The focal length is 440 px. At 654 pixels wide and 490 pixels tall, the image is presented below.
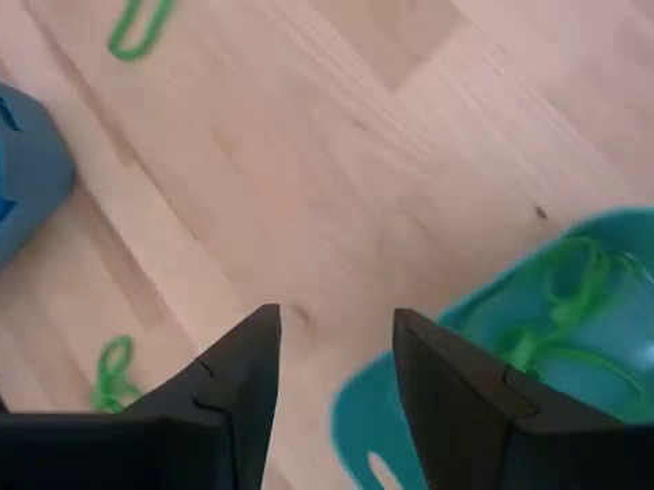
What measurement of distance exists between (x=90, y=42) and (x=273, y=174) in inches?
6.54

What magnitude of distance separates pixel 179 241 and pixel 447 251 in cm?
16.1

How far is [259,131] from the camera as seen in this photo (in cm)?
25.3

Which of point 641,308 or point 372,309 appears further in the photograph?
point 372,309

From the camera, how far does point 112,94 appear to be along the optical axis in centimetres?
28.5

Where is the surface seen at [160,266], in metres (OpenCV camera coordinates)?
(-0.109, 0.014, 0.280)

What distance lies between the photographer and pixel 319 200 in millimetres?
244

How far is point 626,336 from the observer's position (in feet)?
0.654

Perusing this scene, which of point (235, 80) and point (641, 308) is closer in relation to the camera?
point (641, 308)

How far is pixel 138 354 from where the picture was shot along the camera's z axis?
28.9 cm

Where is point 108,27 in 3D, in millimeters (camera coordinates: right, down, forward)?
(-146, -144, 283)

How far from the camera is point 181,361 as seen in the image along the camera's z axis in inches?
10.95

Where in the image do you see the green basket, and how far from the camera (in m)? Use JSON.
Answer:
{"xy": [624, 368], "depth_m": 0.200}

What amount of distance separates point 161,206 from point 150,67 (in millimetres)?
89

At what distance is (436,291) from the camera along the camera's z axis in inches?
8.92

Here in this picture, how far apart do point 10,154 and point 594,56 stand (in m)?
0.305

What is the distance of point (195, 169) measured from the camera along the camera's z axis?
268mm

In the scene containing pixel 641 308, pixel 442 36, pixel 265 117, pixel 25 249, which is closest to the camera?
pixel 641 308
